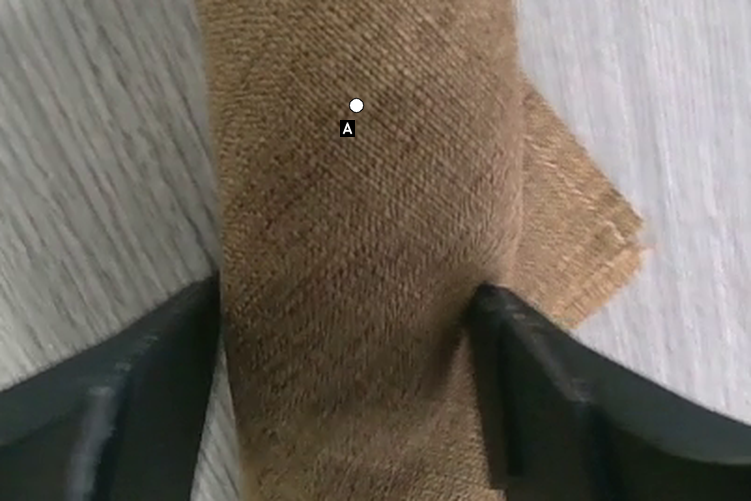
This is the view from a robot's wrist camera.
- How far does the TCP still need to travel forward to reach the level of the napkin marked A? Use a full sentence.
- In the gripper's forward direction, the gap from the tips to the napkin marked A measures 1.2 centimetres.
